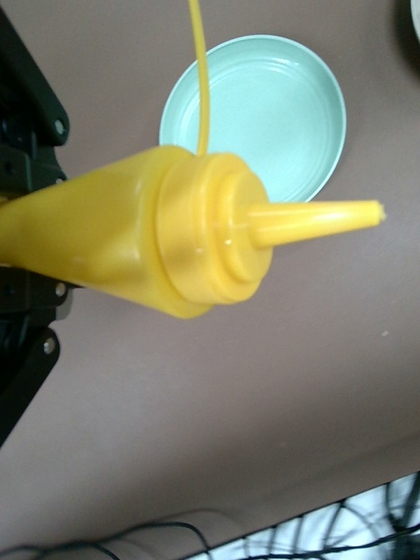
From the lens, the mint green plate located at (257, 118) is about 14.8 in away.
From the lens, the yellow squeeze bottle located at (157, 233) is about 2.9 in away.
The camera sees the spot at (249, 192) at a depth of 3.1 in.
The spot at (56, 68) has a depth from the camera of 17.2 in.
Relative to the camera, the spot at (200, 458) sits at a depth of 16.9 in.
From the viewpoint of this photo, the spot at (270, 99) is 14.6 in away.
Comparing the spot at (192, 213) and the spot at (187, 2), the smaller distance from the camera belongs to the spot at (192, 213).
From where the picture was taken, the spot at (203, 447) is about 16.8 in away.
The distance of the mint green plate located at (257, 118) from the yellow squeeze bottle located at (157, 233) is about 13.9 in.
